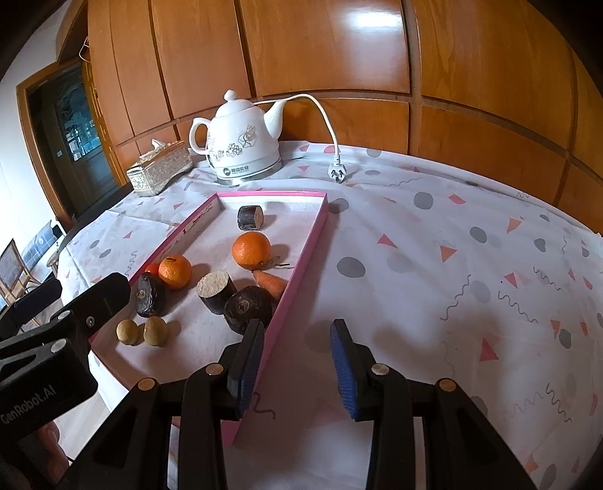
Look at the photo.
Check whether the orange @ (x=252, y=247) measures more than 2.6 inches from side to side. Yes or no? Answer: no
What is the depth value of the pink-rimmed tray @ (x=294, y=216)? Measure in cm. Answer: Roughly 31.8 centimeters.
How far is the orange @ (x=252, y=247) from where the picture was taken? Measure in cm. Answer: Estimated at 22.8 centimeters.
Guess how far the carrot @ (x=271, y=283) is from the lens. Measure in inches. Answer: Close to 8.3 inches.
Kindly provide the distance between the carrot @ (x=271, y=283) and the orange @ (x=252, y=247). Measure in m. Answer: Straight line: 0.043 meters.
